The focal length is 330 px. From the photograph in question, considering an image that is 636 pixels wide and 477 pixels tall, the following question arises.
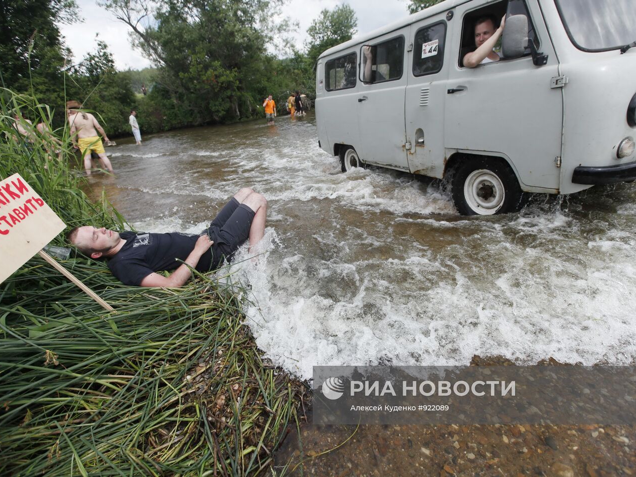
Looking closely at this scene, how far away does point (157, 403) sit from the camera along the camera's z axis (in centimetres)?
190

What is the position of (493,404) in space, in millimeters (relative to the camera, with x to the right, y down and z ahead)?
(1019, 960, 1949)

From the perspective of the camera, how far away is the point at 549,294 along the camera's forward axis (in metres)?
2.67

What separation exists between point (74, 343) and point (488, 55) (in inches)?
171

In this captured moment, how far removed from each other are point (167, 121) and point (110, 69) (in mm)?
5694

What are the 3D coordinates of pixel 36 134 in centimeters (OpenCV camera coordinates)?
(-252, -93, 294)

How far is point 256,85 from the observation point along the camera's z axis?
2983cm

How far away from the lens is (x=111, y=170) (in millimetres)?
9165

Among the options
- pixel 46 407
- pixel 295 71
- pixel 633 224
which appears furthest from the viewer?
pixel 295 71

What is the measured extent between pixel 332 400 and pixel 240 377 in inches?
23.8

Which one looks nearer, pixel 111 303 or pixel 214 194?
pixel 111 303

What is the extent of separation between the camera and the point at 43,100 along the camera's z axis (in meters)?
16.4

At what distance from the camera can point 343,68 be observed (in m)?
5.55

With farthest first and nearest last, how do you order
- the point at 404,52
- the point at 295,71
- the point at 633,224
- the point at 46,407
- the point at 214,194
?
the point at 295,71
the point at 214,194
the point at 404,52
the point at 633,224
the point at 46,407

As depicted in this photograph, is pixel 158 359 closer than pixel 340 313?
Yes

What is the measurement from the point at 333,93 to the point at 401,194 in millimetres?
2309

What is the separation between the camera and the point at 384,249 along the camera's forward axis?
3.65m

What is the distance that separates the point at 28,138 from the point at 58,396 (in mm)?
2388

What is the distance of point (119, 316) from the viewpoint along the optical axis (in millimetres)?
2205

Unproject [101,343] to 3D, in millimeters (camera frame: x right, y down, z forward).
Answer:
(-1347, 654, 2055)

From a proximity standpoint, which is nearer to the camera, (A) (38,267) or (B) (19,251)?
(B) (19,251)

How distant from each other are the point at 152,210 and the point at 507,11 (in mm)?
5951

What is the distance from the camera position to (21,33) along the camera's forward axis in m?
17.9
